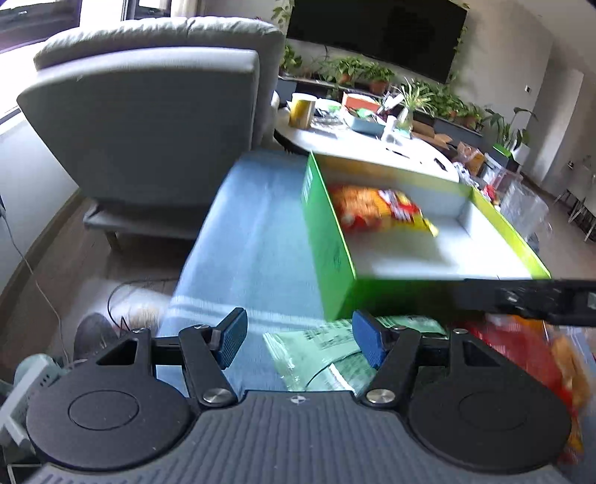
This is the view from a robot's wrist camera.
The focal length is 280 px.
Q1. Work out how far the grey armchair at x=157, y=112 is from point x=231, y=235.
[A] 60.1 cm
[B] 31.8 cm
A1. [B]

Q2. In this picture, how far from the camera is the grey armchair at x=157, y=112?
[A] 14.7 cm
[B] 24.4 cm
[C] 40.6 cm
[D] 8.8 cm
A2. [C]

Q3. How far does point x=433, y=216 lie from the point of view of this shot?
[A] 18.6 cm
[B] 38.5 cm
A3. [B]

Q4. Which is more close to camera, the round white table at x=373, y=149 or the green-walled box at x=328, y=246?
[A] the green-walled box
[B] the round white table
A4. [A]

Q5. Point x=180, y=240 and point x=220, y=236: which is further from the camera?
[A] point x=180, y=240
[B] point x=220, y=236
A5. [A]

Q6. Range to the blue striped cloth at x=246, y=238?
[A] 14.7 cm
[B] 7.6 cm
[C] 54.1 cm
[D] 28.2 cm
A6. [D]

